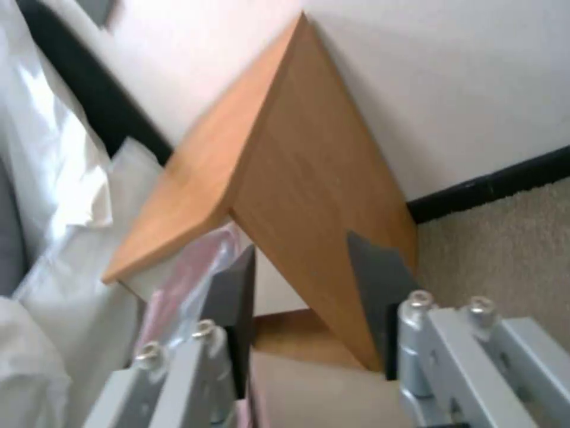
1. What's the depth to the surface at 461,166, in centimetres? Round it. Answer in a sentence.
Relative to the camera, the surface at 461,166 sits at a depth of 55 centimetres.
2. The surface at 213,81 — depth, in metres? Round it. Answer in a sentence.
The surface at 213,81 has a depth from the camera of 0.61 metres.
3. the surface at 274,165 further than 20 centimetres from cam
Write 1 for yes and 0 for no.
1
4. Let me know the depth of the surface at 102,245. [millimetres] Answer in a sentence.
In camera coordinates, the surface at 102,245 has a depth of 598 millimetres.
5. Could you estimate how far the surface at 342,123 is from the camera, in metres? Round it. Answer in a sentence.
The range from the camera to the surface at 342,123 is 0.48 metres.
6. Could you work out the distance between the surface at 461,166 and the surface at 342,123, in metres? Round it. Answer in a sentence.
The vector from the surface at 461,166 to the surface at 342,123 has a length of 0.25 metres.
